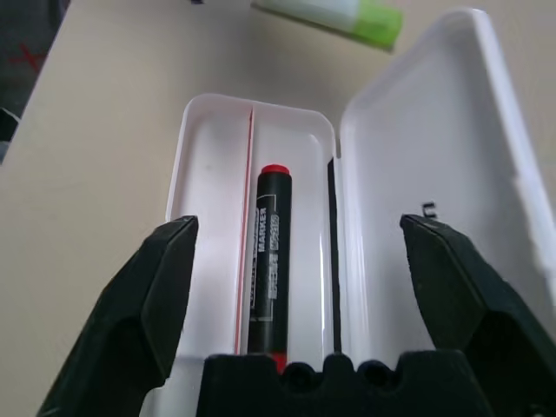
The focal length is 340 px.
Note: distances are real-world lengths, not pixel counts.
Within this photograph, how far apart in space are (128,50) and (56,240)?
0.124 metres

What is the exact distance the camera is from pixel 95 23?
0.213 meters

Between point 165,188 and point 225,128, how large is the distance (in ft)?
0.165

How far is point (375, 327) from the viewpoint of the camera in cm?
14.9

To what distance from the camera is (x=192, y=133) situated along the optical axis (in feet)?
0.639

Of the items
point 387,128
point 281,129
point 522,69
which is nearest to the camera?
point 387,128

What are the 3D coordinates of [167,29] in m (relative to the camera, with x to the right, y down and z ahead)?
(-0.069, -0.117, 0.223)

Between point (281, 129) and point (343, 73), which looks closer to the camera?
point (281, 129)

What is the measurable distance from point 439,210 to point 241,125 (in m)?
0.120

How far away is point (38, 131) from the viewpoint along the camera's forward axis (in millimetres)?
179

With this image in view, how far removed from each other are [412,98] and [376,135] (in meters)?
0.025

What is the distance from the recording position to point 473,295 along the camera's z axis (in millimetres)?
78

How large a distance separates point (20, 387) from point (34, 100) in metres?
0.143

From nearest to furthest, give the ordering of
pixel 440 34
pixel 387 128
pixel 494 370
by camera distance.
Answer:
pixel 494 370 → pixel 440 34 → pixel 387 128

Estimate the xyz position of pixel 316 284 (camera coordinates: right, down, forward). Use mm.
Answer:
(22, 38, 171)

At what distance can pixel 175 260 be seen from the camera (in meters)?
0.095

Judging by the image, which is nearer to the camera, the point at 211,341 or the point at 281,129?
the point at 211,341

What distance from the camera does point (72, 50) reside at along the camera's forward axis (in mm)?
203

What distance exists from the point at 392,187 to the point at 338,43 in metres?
0.146

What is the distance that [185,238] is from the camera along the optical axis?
104 millimetres

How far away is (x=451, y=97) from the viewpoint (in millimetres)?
136

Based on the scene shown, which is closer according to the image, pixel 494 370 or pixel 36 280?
pixel 494 370

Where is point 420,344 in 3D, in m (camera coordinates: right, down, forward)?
(0.055, 0.050, 0.126)
